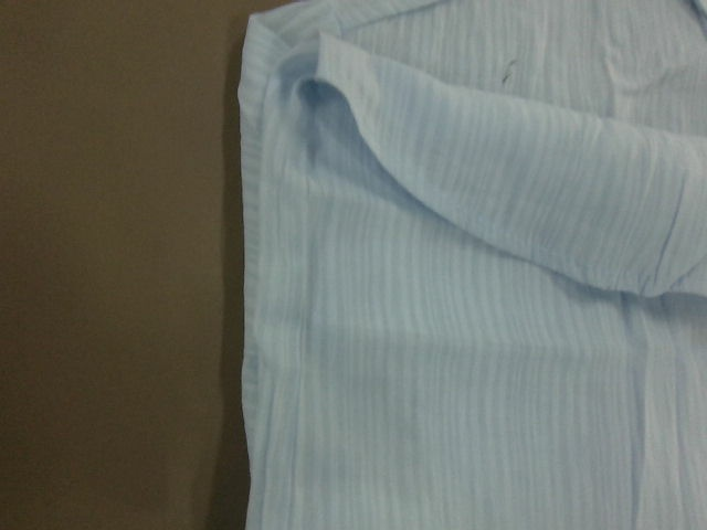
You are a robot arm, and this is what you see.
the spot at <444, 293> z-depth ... 19.6 centimetres
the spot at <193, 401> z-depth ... 17.2 centimetres
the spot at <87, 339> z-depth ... 16.6 centimetres
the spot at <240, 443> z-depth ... 17.5 centimetres
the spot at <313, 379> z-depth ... 18.1 centimetres
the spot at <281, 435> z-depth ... 17.7 centimetres
